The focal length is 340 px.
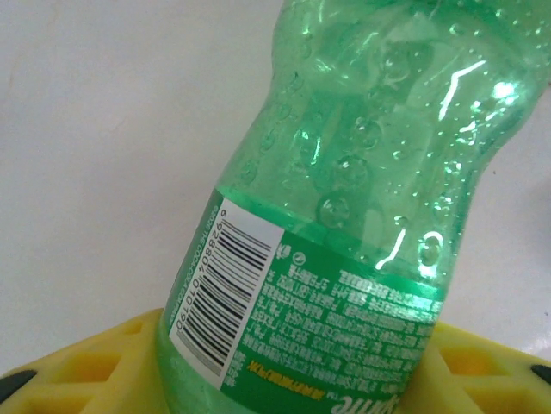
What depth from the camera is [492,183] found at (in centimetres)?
11.8

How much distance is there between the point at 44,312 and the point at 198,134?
86 mm

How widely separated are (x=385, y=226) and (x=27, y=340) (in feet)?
0.436

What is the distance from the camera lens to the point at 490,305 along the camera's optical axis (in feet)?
0.382

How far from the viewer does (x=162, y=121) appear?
122mm

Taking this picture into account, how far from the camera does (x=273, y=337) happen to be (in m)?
0.060

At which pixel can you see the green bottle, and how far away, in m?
(362, 198), 0.064 m

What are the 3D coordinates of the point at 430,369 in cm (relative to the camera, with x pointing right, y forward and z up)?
(2.9, 6.4, -3.1)

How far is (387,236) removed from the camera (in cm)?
6.3

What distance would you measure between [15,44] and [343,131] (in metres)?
0.132

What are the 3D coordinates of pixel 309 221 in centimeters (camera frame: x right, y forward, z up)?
(0.6, 6.2, -0.3)

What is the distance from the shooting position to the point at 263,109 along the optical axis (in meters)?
0.115

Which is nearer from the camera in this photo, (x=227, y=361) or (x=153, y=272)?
(x=227, y=361)

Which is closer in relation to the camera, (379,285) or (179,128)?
(379,285)

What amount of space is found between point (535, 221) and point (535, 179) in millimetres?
14

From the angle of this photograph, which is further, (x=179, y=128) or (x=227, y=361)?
(x=179, y=128)

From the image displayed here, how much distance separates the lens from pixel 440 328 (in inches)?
3.10

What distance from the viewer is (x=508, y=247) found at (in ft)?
0.384
